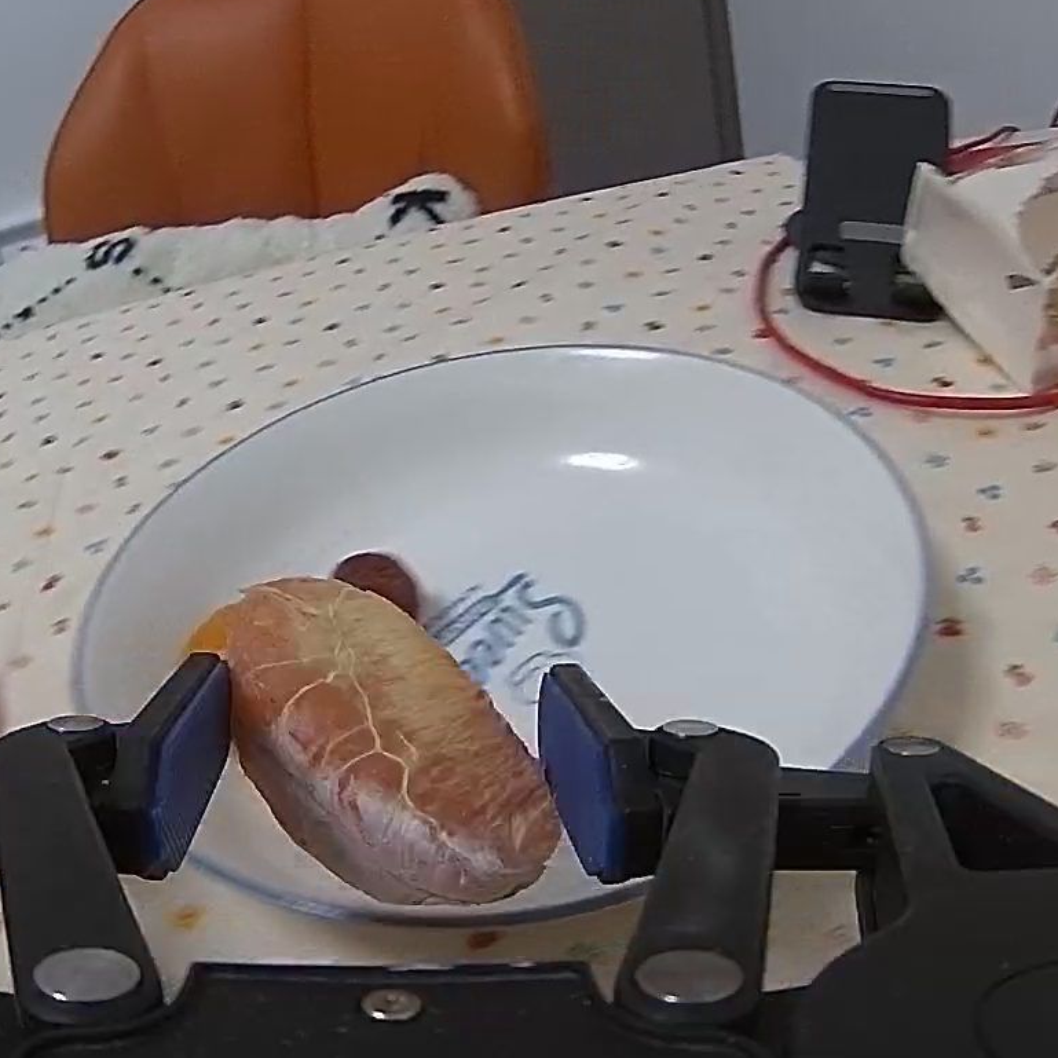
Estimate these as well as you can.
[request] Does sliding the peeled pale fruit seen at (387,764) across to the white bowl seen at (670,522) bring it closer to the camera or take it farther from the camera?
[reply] Farther
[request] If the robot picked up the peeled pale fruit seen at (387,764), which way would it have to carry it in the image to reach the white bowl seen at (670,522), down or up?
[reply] Up
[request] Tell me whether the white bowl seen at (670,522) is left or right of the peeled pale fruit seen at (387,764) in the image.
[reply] Right
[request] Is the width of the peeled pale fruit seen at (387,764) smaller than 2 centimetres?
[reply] No
